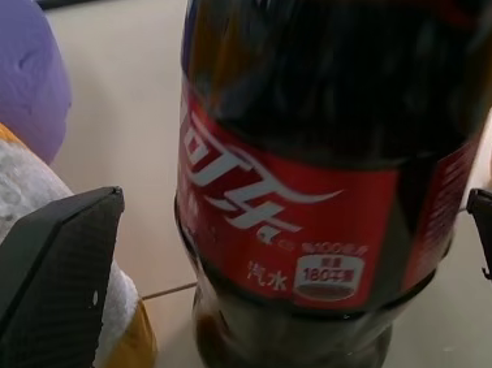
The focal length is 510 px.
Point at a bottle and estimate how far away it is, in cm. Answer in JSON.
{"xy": [352, 13], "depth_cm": 6.1}
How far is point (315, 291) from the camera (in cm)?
8.4
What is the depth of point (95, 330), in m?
0.09
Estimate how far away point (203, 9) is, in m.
0.07
